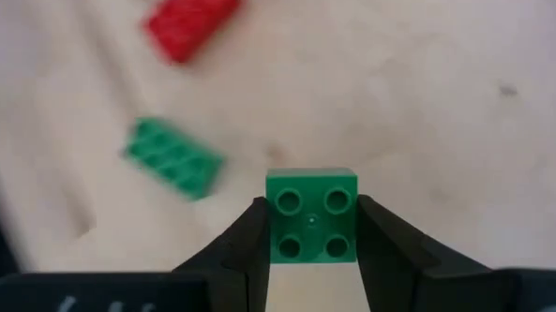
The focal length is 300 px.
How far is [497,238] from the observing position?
6.17 inches

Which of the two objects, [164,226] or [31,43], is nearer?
[164,226]

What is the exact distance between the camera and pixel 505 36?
15.1 cm

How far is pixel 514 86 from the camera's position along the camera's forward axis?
0.151 meters

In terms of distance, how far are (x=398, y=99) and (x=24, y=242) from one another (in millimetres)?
344

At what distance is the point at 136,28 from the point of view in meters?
0.225

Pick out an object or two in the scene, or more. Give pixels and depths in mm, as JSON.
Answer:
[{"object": "small square green block", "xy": [311, 216], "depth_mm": 104}]

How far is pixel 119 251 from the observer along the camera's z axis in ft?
0.800

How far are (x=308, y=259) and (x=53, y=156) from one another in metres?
0.261

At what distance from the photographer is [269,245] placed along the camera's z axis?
0.311 feet

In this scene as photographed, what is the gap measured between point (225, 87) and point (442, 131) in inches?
5.27

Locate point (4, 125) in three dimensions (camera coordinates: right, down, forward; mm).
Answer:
(-255, -29, 281)

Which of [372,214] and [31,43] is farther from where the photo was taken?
[31,43]

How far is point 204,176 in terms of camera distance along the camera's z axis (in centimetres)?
19.3

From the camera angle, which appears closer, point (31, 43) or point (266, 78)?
point (266, 78)

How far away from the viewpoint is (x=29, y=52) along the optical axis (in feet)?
0.866

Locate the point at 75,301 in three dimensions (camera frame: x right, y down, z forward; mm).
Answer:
(-24, 18, 36)

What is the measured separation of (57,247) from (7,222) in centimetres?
6.8
